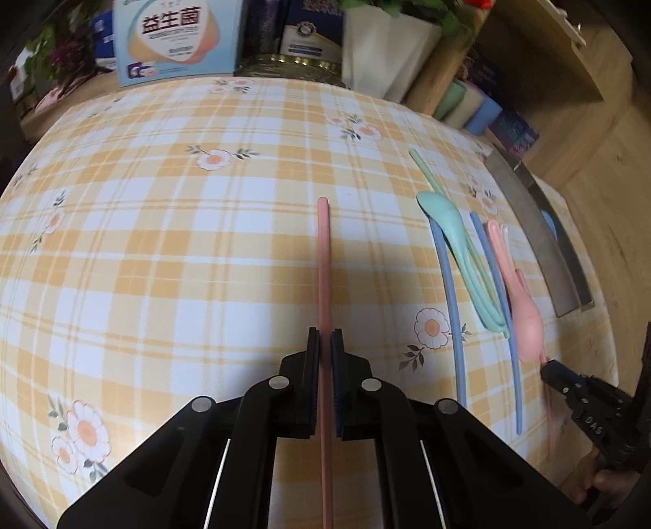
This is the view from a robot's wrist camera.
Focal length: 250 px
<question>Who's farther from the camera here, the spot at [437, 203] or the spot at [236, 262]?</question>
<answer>The spot at [437, 203].</answer>
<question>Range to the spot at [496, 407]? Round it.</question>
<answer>14 cm.</answer>
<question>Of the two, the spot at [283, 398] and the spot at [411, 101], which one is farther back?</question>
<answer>The spot at [411, 101].</answer>
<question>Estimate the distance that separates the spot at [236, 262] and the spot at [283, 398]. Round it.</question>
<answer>10 cm.</answer>
